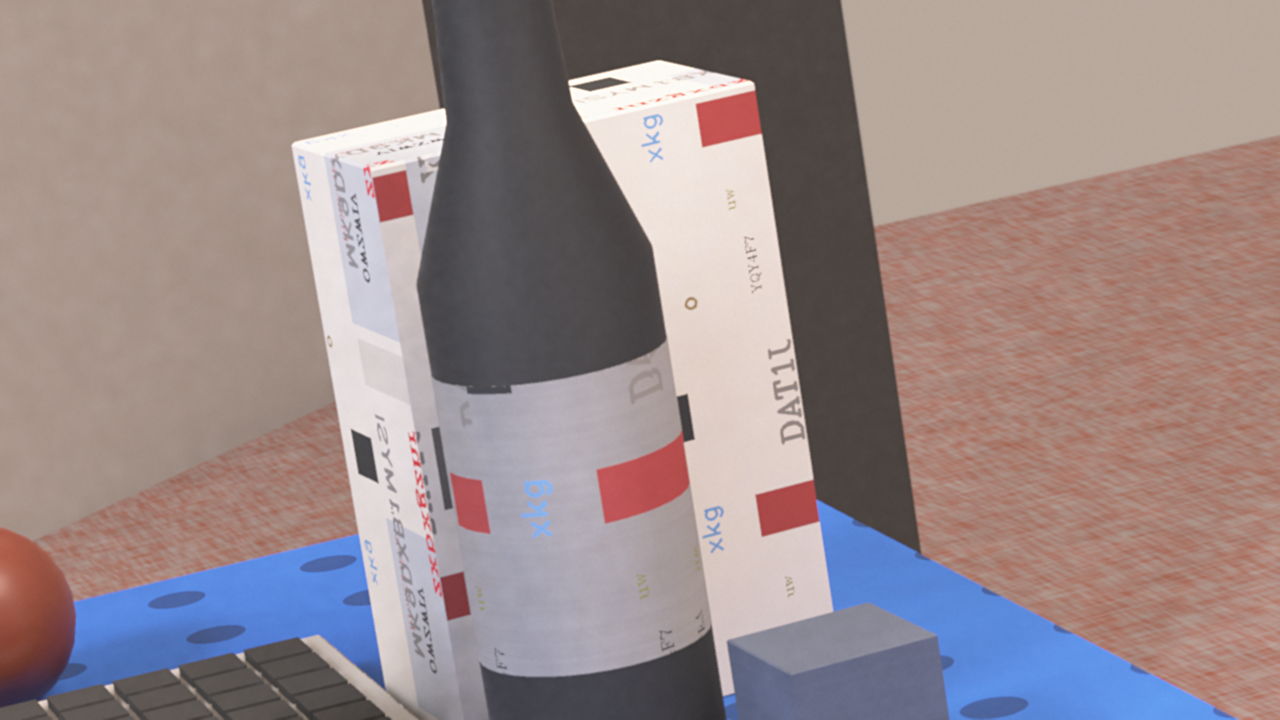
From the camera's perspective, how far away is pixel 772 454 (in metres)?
1.269

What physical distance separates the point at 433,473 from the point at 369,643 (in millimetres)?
161

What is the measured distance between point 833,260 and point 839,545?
212.9 cm

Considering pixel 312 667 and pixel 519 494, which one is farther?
pixel 312 667

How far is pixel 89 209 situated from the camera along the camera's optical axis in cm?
522.7

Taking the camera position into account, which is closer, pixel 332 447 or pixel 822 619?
pixel 822 619

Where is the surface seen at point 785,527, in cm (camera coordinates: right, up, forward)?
(3.9, -4.5, 127.3)

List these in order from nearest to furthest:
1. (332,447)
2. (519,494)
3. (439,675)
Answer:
1. (519,494)
2. (439,675)
3. (332,447)

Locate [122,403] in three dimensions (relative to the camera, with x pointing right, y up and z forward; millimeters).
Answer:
(-576, -48, 5273)

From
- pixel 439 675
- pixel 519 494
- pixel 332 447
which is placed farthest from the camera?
pixel 332 447

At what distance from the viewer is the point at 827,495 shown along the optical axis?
3.558 metres

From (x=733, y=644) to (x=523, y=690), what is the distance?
54 mm

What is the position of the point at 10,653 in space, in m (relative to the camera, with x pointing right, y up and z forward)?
(-0.177, -0.083, 1.333)

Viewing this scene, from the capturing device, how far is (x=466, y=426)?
3.842 ft

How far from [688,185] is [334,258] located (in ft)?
0.315

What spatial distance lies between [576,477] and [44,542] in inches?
158.50

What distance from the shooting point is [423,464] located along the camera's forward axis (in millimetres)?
1229

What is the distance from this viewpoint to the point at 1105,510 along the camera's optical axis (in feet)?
15.122

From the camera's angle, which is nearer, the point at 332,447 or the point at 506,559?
the point at 506,559

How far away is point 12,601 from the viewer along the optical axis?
52.52 inches

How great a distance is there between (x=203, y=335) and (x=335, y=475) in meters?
0.273

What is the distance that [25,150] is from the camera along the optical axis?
16.866ft

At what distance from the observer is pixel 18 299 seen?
513.2cm
